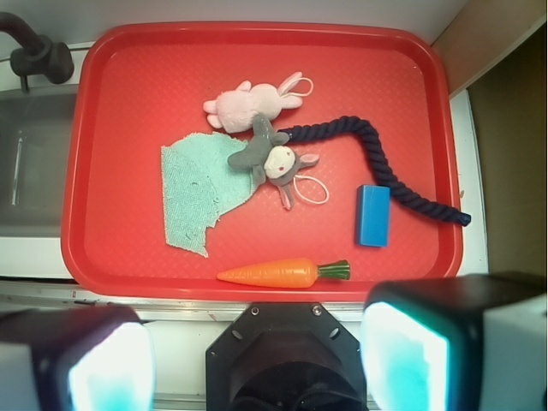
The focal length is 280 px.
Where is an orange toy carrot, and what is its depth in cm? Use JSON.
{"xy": [270, 273], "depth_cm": 27.0}
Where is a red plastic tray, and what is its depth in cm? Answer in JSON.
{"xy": [257, 61], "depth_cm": 31.4}
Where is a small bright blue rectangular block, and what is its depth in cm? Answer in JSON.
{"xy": [374, 215], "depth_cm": 28.1}
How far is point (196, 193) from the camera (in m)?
0.292
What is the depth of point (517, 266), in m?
0.263
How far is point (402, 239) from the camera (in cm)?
29.5
